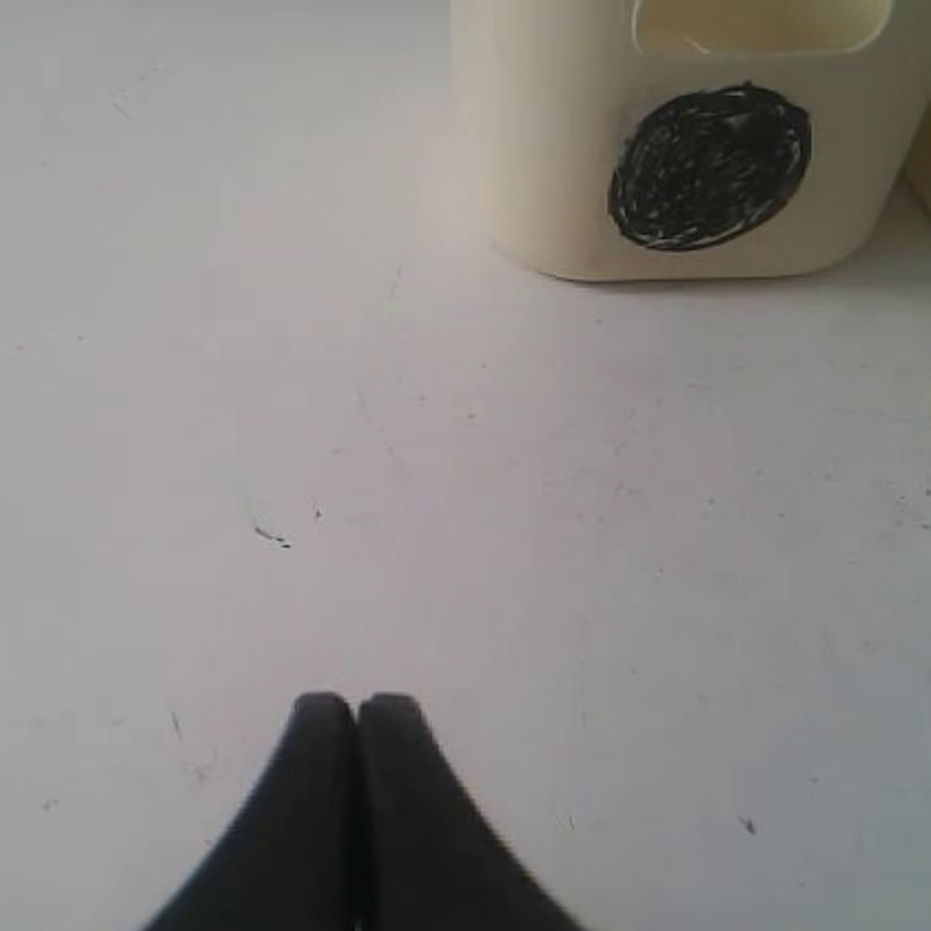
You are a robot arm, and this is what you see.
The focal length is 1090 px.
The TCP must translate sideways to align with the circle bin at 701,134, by 119 millimeters to the right.
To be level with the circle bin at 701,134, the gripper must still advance 287 millimeters.
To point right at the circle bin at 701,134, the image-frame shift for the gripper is up.
